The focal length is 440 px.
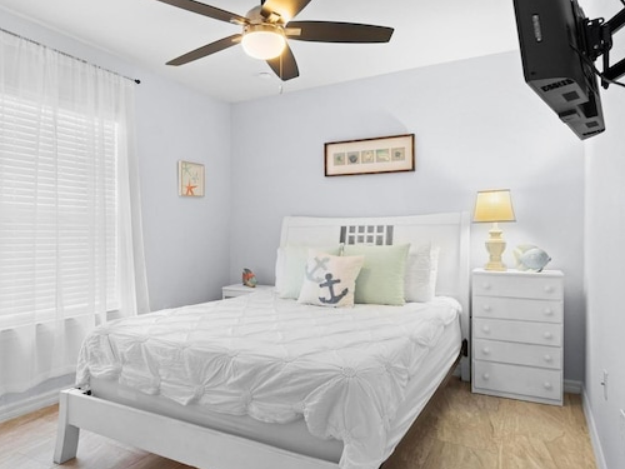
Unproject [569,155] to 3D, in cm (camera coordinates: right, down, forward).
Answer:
(189, -58, 343)

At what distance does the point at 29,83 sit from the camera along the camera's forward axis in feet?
9.14

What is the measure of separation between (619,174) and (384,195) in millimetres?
2267

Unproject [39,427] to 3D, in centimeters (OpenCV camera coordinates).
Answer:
(-169, 119, 257)

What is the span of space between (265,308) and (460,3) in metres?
2.27

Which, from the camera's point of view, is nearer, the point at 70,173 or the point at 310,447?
the point at 310,447

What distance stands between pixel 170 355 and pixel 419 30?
2.71 m

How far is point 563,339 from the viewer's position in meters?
3.28

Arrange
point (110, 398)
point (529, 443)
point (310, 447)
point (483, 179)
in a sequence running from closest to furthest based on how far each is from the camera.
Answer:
point (310, 447)
point (110, 398)
point (529, 443)
point (483, 179)

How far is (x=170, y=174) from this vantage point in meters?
4.00

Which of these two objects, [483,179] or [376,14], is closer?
[376,14]

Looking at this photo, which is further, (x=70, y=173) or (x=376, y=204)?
(x=376, y=204)

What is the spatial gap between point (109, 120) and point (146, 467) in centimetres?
249

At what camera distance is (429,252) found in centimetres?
343

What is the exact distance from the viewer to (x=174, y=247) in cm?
404

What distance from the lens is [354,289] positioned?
3.08 metres

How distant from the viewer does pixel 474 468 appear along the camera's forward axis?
2.22 meters

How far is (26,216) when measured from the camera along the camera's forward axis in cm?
274

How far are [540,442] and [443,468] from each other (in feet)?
2.31

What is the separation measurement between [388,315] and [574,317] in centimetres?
168

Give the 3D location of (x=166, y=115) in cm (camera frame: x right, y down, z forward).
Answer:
(-134, -109, 396)

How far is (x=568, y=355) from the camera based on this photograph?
342 centimetres

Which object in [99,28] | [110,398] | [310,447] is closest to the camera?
[310,447]
